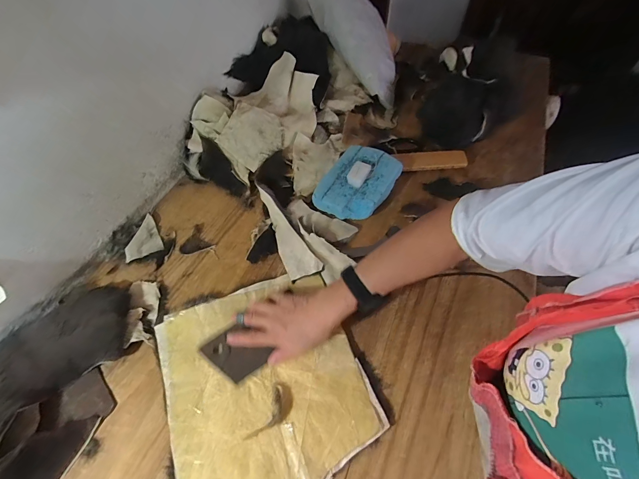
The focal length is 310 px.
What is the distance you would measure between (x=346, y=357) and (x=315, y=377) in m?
0.055

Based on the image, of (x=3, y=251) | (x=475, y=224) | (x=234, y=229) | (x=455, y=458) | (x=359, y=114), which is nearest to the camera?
(x=475, y=224)

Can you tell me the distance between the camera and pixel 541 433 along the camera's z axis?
262 millimetres

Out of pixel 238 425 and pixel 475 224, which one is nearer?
pixel 475 224

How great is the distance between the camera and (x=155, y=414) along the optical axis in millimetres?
463

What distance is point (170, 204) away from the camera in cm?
70.6

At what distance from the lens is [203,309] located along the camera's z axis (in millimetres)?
530

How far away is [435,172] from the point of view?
2.287ft

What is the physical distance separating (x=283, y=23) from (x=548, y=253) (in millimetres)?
814

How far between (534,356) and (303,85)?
2.398 feet

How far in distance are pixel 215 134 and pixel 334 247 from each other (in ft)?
1.234

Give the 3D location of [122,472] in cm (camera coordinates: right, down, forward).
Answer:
(-26.7, 31.7, 42.5)

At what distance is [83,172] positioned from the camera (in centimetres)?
54.1

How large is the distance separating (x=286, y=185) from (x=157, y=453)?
0.509 metres

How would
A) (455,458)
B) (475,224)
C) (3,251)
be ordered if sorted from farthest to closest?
1. (3,251)
2. (455,458)
3. (475,224)

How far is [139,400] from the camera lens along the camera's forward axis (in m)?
0.474

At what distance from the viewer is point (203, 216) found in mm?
679

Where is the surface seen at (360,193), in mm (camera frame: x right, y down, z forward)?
(81, -92, 626)

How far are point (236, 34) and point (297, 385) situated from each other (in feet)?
2.796

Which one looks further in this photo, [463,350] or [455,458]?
[463,350]

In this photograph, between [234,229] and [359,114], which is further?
[359,114]

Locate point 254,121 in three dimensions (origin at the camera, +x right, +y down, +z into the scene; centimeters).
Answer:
(-14.4, -25.9, 68.9)

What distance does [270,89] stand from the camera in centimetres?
81.1
